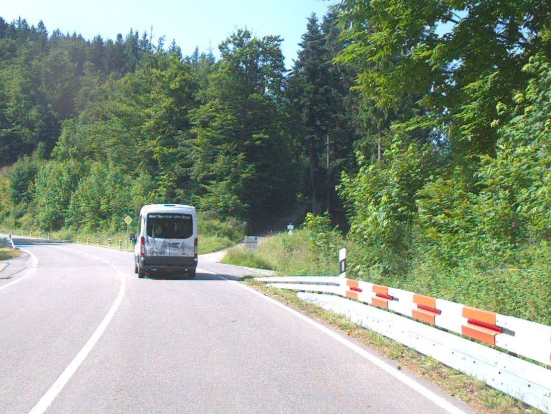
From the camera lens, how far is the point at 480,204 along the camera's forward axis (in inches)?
609

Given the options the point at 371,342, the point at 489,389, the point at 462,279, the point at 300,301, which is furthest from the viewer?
the point at 300,301

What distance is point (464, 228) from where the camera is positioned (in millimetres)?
15070

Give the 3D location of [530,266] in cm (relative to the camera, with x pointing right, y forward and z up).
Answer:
(382, 1258, -86)

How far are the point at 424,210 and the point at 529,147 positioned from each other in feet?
10.9

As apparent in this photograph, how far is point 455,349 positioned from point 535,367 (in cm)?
203

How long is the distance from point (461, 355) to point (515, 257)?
419cm

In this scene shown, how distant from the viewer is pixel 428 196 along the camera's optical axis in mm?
19721

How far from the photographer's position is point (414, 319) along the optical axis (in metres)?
11.2

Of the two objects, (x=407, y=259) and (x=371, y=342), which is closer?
(x=371, y=342)

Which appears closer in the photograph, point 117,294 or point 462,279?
point 462,279

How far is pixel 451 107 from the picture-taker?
21334mm

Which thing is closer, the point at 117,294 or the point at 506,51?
the point at 506,51

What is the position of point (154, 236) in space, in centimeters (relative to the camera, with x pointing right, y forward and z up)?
(-400, 2660, -92)

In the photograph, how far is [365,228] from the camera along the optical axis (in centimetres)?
1999

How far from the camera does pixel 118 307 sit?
16593 millimetres

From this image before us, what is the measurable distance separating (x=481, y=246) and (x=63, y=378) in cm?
839

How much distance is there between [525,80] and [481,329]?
937 centimetres

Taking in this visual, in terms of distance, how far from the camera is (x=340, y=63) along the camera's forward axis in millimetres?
19189

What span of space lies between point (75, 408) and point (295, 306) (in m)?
10.5

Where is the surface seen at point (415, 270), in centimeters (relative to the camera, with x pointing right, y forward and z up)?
(298, 1764, -130)

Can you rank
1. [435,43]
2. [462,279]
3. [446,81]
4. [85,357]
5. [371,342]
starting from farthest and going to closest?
[446,81] → [435,43] → [462,279] → [371,342] → [85,357]

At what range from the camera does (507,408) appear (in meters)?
7.20
